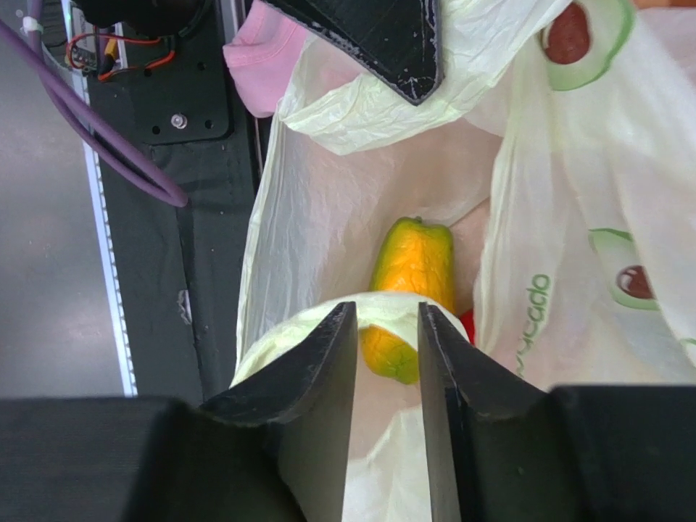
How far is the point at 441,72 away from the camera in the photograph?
13.7cm

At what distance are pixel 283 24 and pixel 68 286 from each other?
0.26 m

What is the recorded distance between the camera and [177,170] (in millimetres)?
357

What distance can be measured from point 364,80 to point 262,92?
0.645 feet

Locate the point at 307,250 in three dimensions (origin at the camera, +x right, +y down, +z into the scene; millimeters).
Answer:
(-24, -7, 297)

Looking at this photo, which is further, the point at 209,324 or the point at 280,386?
the point at 209,324

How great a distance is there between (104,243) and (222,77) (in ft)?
0.52

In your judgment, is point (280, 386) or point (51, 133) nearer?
point (280, 386)

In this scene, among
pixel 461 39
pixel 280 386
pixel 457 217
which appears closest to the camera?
pixel 280 386

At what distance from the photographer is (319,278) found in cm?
30.0

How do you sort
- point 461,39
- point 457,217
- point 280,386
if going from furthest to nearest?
1. point 457,217
2. point 461,39
3. point 280,386

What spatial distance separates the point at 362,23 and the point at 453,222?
201 mm

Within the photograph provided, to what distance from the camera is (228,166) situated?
351 millimetres

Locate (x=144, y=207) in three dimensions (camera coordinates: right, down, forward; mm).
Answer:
(-152, -40, 365)

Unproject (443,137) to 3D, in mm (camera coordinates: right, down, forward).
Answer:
(62, -79, 295)

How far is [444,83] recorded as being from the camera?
14.0 centimetres

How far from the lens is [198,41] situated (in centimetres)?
33.5

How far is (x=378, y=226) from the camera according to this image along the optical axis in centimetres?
30.5

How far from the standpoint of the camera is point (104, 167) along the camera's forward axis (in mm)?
366

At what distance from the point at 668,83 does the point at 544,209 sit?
0.239 ft

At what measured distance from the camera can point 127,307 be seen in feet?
1.25

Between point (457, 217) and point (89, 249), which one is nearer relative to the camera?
point (457, 217)

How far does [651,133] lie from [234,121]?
271 mm
